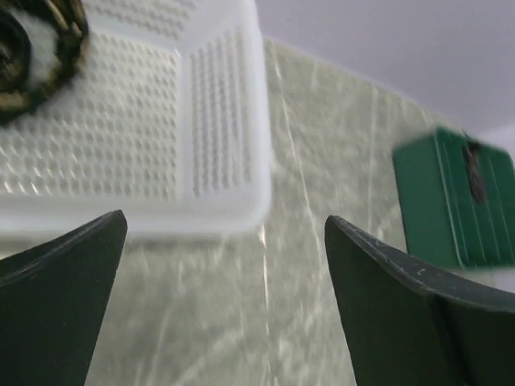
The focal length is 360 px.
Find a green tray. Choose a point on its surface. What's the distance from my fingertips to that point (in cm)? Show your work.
Where the fingertips would meet: pixel (222, 221), depth ≈ 14.9 cm
Green tray: pixel (454, 231), depth ≈ 51.8 cm
Forward = object depth − fingertip depth = 51.8 − 14.9 = 36.9 cm
Right of the fingertips ≈ 32.3 cm
Down from the fingertips ≈ 5.8 cm
Total distance = √(forward² + right² + down²) = √(36.9² + 32.3² + 5.8²) = 49.4 cm
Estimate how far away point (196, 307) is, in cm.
36.3
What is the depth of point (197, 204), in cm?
36.4
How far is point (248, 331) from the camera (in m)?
0.389
